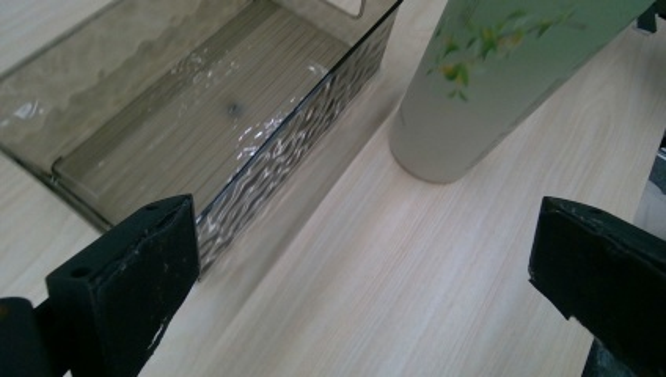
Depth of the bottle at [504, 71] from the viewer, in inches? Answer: 6.8 in
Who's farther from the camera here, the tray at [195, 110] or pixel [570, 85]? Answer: Pixel [570, 85]
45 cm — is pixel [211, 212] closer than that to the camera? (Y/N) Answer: Y
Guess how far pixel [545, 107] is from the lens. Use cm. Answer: 33.0 cm
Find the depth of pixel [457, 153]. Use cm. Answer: 24.3 cm
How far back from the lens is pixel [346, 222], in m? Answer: 0.266 m
